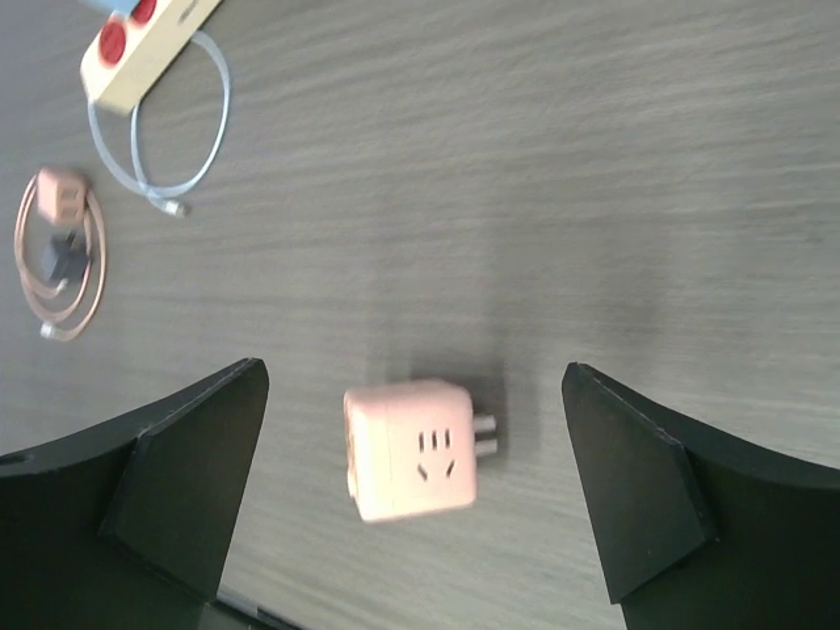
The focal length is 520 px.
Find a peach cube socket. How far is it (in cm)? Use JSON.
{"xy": [410, 429], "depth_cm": 23.9}
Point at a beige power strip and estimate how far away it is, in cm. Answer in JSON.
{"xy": [133, 51], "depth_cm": 38.2}
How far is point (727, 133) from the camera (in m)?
0.221
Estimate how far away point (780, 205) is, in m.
0.212
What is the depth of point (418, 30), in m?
0.295
